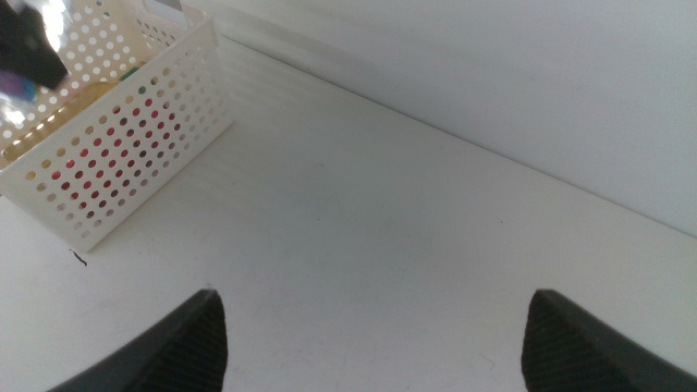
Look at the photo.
Is the spot at (134, 225) set back farther from the camera than the spot at (636, 100)? Answer in JSON.
Answer:
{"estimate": true}
Is the spot at (291, 141) set back farther from the camera than the spot at (647, 20)? Answer in JSON.
Answer:
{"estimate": true}
Is the spot at (584, 107) set back farther from the camera than the spot at (277, 20)? Answer in JSON.
Answer:
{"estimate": false}
the depth at the spot at (179, 186)? (Unit: m) Answer in JSON.
Answer:
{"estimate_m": 0.551}
How far is the spot at (636, 100) from the spot at (584, 107)? (Unit: m) Answer in JSON.
Answer:
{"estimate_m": 0.043}
need distance the spot at (179, 186) to the spot at (134, 225)
(Unit: m) Answer in JSON.
Answer:
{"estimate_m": 0.063}
